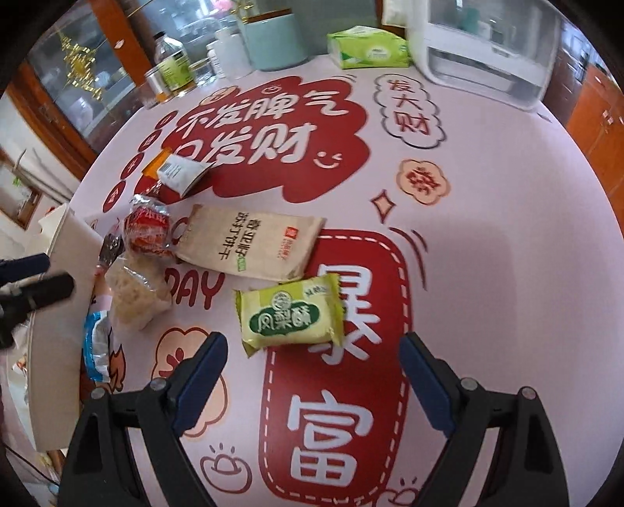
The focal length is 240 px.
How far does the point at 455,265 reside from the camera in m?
0.16

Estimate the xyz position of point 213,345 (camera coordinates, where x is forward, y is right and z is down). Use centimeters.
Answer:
(9.9, -4.6, 3.5)

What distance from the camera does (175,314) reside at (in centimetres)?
17.8

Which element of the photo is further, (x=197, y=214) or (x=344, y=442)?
(x=197, y=214)

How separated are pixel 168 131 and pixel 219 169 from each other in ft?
0.74

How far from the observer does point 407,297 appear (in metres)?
0.16

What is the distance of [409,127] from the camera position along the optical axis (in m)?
0.23

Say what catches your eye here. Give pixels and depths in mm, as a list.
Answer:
- smooth printed tablecloth (488,273): 151 mm
- table (488,253): 157 mm
- matt paper-look beige pack (250,241): 175 mm
- green pineapple-cake packet (291,314): 145 mm

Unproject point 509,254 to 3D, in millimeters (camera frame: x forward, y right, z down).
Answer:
(152, 168, -12)

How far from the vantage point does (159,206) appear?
21.2cm

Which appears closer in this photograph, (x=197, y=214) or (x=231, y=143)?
(x=197, y=214)

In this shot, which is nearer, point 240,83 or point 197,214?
point 197,214

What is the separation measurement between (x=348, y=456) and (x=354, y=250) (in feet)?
0.49

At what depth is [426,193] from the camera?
0.19 metres

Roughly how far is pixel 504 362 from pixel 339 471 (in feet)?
0.46

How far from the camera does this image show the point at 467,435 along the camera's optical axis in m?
0.04

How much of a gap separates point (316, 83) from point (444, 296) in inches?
14.20

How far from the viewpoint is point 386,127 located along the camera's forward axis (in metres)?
0.23
